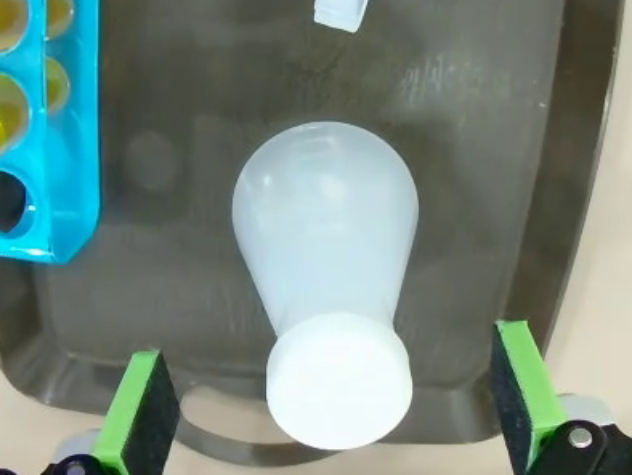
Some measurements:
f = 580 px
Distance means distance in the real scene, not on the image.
Straight-line distance, point (x=283, y=369) to point (x=355, y=401)? A rough figure will do.

~20 millimetres

How far from the camera would you say point (x=446, y=90) is? A rough figure will do.

~253 millimetres

How far away does point (x=283, y=369) sit from the point where this was shot? A rough figure will do.

~144 millimetres

Report the depth value at point (x=536, y=263). A rough figure will do.

~281 millimetres

the depth at point (x=355, y=401)? A rough figure will do.

~144 millimetres

Estimate how far point (x=536, y=263) lies from point (x=446, y=90) in the physical scene. A rough figure will do.

~99 millimetres

Work out how far point (x=347, y=202) is from the camera's viewpoint. A rough figure will do.

~209 millimetres

What's the z-distance of point (x=222, y=93) from the camera? A rough figure will do.

~251 millimetres

